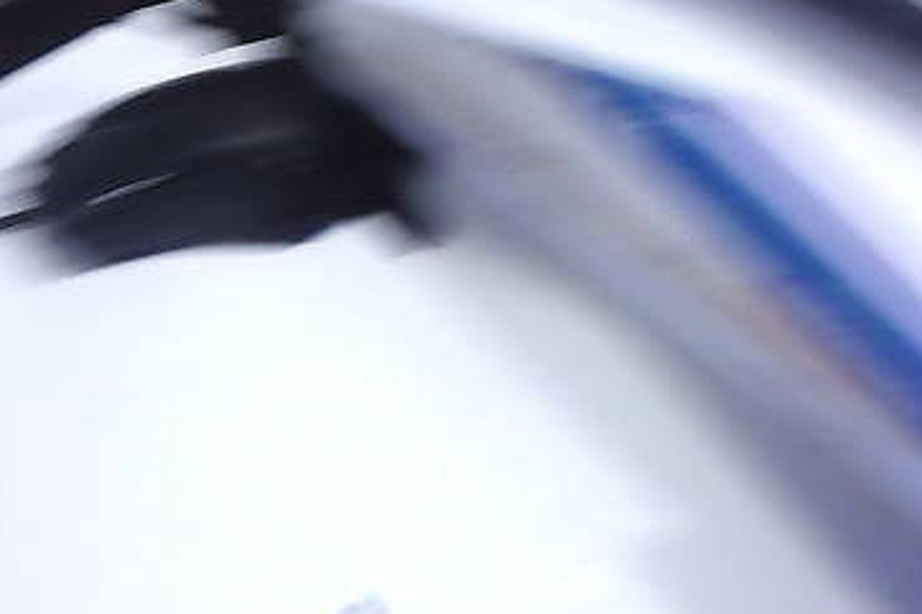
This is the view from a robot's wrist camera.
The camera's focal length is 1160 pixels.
The span of the black mouse along its longest direction is 0.103 metres.
In this image, the depth of the black mouse is roughly 0.342 metres.
